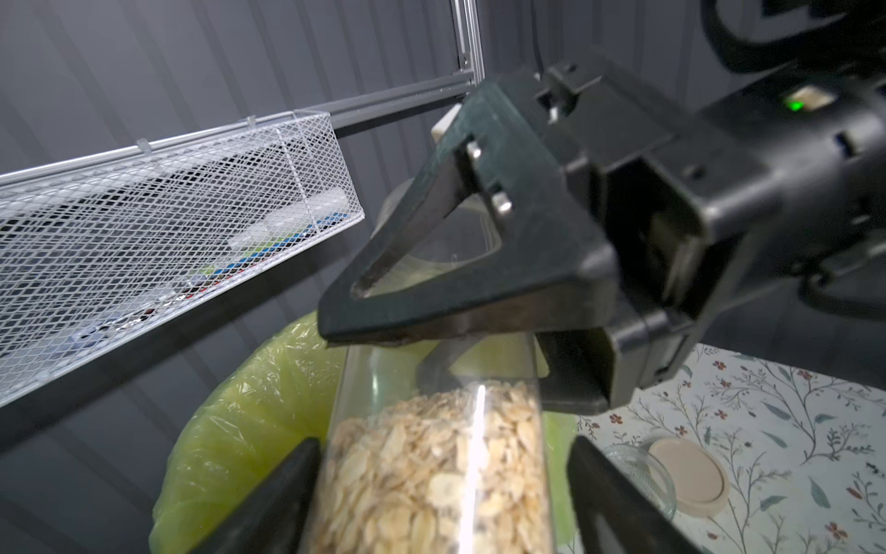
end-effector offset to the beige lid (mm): right: 307, down: 279, forward: 166
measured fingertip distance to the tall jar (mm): 27
